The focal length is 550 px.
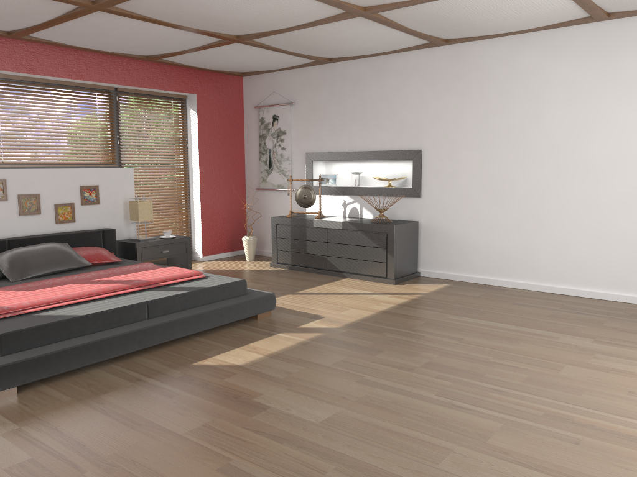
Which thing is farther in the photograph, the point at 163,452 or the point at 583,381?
the point at 583,381

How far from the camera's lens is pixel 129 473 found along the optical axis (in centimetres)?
217

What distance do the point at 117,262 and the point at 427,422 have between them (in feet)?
12.0

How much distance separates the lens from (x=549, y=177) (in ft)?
16.7

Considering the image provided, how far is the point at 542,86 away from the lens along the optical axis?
5053 millimetres

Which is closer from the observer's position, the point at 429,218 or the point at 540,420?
the point at 540,420

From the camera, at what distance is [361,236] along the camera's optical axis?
5807 millimetres

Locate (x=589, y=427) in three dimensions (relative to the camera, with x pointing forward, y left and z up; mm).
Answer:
(2521, -1238, -866)

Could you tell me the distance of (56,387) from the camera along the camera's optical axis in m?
3.03

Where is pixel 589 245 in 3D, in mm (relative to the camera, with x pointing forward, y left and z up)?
(4947, -2430, -59)

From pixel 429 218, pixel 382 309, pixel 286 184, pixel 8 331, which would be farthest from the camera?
pixel 286 184

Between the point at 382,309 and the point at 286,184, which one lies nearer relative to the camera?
the point at 382,309

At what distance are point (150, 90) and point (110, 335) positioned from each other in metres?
3.94

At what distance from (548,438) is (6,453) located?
2.33 meters

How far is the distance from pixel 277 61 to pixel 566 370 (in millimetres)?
4340

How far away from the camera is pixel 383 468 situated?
2193mm

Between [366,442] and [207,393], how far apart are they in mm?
967

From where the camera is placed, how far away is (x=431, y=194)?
586 cm

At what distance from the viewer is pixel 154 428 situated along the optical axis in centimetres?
254

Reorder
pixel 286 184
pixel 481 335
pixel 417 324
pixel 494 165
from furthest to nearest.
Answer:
1. pixel 286 184
2. pixel 494 165
3. pixel 417 324
4. pixel 481 335

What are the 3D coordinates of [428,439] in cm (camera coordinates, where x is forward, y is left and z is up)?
(242, -49, -88)

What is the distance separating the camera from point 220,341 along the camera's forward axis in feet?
12.5

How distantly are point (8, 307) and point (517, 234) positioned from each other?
4325 millimetres
